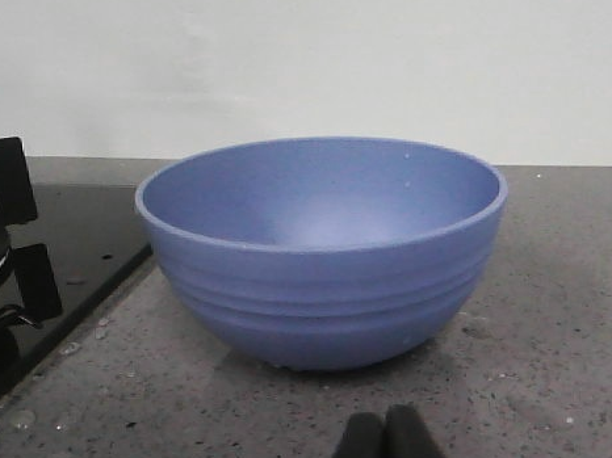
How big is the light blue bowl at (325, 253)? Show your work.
Real size ≈ 12.0 cm
Edge pixels: (155, 253), (489, 253)
Apparent size = 489 − 155 = 334 px
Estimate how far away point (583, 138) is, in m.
0.546
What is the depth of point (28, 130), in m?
0.575
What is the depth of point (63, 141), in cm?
57.8
